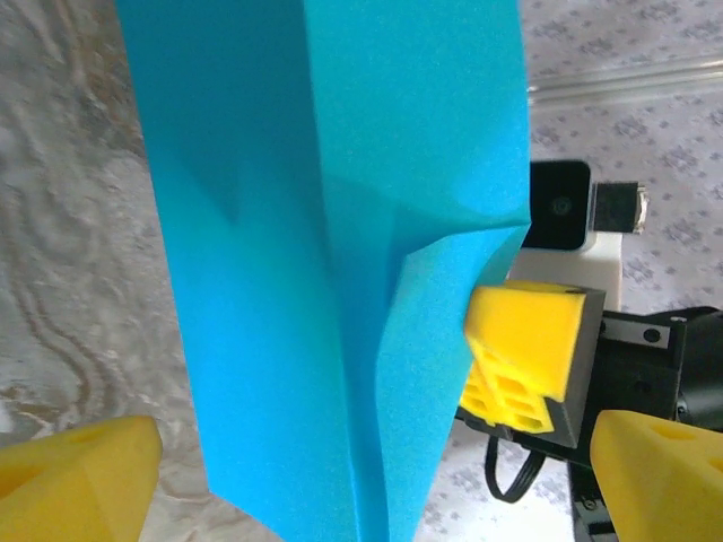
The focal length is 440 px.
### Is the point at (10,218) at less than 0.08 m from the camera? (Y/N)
N.

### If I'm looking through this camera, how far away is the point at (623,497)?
0.083 m.

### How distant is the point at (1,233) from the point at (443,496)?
0.722 m.

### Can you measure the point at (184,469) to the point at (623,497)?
0.248 m.

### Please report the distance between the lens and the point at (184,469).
0.260 m.

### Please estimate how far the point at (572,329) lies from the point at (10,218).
0.209 m.

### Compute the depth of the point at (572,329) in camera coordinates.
0.133 m.

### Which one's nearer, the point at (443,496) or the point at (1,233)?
The point at (1,233).

